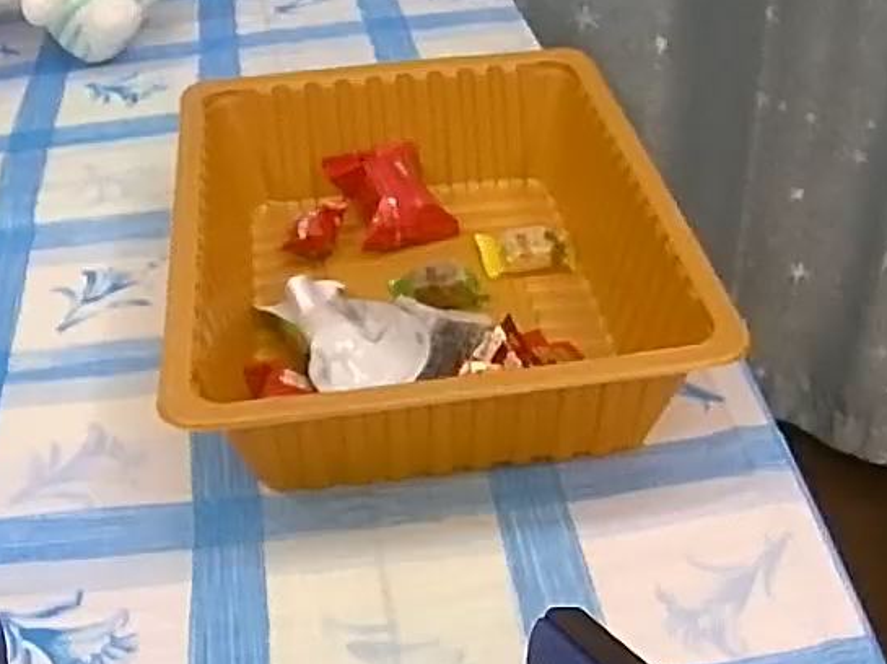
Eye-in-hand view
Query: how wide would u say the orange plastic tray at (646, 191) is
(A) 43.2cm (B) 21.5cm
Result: (B) 21.5cm
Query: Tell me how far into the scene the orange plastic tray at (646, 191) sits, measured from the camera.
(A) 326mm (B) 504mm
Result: (B) 504mm
